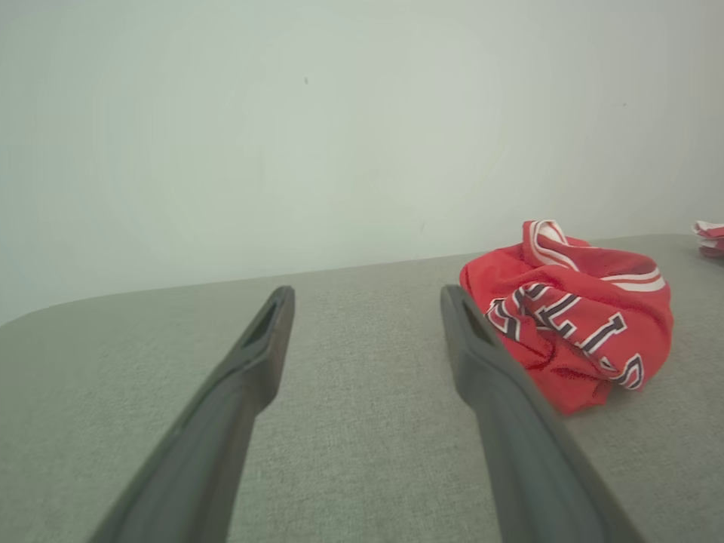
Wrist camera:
Operator: What's the distance to point [312, 464] from the camera position? In centimeters, please.
Robot: 22.4 cm
Operator: Point [109, 157] or point [19, 374]: which one is nearer the camera?
Robot: Point [19, 374]
Operator: If you measured straight from point [109, 157] to point [439, 154] with a ruler, what would you get? In centimeters, please.
Robot: 52.5 cm
Operator: how far away is point [707, 24] from the camera in this shot
In centimeters, please.
Robot: 63.0 cm
